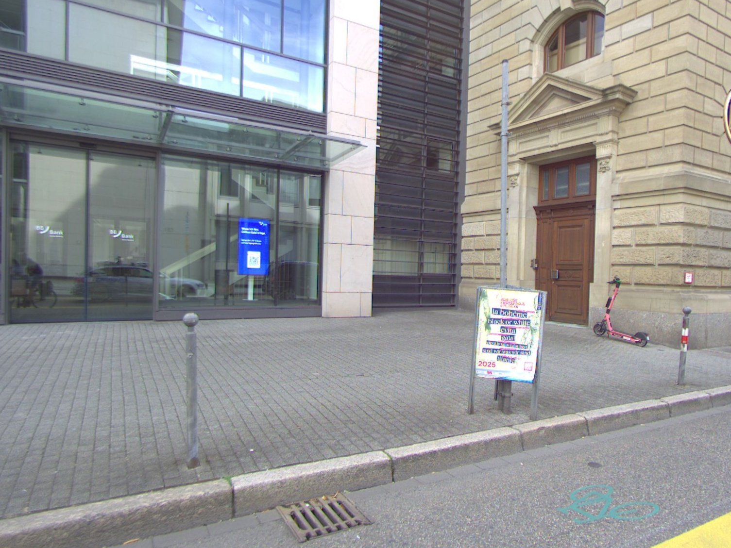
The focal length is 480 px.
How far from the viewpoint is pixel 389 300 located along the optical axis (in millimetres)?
13208

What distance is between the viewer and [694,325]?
30.0ft

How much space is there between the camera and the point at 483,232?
13326 millimetres

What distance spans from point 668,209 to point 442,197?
625 cm

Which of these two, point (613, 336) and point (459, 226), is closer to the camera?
point (613, 336)

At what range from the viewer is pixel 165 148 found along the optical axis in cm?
993

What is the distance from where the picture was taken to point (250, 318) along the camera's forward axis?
10.4 m

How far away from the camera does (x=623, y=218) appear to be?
32.3 feet

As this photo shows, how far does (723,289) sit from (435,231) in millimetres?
7153

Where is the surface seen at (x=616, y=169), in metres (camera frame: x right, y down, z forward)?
(5.48, -2.19, 10.15)

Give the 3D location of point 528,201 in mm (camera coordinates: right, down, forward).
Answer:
(4286, -1828, 12349)

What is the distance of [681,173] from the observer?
348 inches

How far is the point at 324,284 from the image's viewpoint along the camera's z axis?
11.3 meters

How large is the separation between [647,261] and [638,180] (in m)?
1.59

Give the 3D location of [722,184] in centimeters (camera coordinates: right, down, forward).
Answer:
(748, -181, 960)

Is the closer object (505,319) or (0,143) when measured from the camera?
(505,319)

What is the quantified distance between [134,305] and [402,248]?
7.25m

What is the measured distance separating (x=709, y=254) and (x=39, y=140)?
43.2 feet

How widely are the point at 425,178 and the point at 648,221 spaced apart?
6143mm

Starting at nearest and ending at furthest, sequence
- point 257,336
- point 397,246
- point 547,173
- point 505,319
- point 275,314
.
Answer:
point 505,319
point 257,336
point 275,314
point 547,173
point 397,246

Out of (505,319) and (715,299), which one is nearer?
(505,319)

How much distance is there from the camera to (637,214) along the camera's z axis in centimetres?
960

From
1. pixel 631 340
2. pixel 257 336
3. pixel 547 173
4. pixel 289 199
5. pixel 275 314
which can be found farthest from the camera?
pixel 289 199
